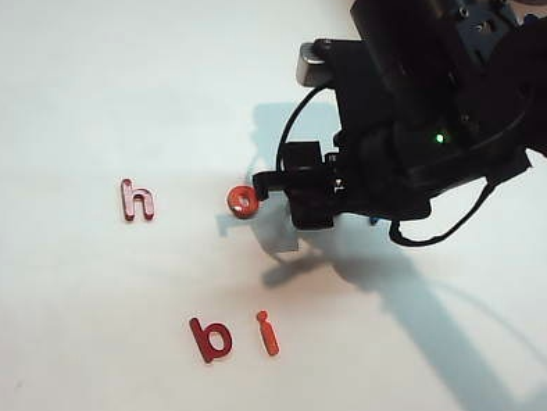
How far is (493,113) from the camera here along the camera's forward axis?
0.274m

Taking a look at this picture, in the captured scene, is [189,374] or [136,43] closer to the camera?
[189,374]

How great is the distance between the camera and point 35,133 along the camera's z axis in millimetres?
469

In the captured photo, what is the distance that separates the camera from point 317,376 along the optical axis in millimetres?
449

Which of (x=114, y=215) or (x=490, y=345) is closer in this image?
(x=114, y=215)

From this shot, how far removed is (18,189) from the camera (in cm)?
44.6

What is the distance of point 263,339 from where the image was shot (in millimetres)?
449

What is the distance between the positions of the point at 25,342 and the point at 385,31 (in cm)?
28.8

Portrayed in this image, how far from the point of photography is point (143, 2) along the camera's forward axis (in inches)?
21.79

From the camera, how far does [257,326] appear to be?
0.452m

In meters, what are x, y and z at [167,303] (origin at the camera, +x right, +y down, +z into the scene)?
(-0.074, 0.068, 0.440)

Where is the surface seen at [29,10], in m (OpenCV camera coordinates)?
(-0.195, -0.156, 0.515)

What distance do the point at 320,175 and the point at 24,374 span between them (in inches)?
8.72

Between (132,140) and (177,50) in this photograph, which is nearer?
(132,140)

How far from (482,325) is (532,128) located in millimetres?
284

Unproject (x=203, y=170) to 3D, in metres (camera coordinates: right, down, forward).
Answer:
(-0.055, -0.028, 0.497)

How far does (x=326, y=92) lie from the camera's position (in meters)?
0.572

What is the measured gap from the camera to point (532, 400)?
49.2 centimetres

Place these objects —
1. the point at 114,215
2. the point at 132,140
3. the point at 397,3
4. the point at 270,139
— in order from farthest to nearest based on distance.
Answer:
the point at 270,139 → the point at 132,140 → the point at 114,215 → the point at 397,3

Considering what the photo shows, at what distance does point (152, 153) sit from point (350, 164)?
17.1cm

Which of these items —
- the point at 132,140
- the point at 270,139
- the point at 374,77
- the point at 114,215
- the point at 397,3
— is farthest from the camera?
the point at 270,139

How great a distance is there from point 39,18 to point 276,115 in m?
0.205

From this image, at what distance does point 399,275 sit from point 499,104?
258mm
